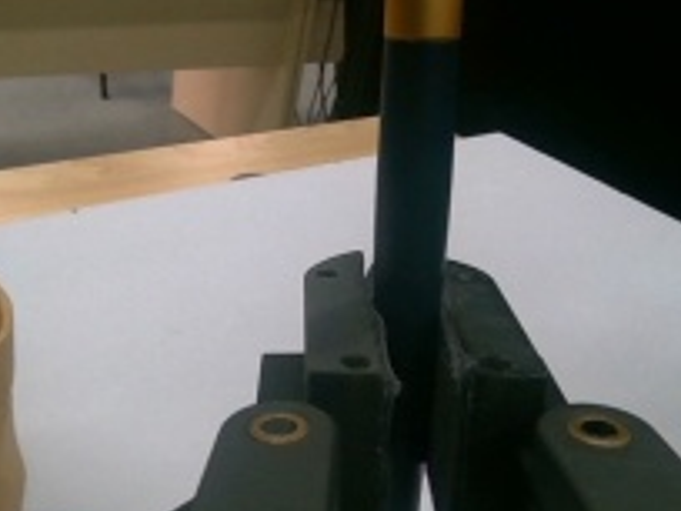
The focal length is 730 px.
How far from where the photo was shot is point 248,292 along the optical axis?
0.36 meters

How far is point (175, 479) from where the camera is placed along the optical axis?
25.1cm

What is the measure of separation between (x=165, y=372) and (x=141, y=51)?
1.56 meters

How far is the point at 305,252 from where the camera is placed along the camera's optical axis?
409mm

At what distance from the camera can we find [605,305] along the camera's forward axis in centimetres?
42.4

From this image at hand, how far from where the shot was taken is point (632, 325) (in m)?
0.41

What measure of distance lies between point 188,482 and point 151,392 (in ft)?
0.16

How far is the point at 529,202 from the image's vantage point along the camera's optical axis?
0.53m

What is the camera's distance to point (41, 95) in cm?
232.5

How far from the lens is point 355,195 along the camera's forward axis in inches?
19.18

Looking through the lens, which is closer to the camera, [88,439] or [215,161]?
[88,439]

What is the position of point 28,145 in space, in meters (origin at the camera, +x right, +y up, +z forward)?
(-0.868, 0.305, 2.001)

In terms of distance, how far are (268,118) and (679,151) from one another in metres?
1.25

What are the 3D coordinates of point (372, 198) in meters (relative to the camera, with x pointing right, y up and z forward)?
(0.021, 0.037, 0.488)

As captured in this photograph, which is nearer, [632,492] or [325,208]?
[632,492]

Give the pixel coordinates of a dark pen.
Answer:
[415, 225]

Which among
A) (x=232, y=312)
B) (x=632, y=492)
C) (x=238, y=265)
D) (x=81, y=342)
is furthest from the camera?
(x=238, y=265)

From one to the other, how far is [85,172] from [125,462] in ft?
0.92
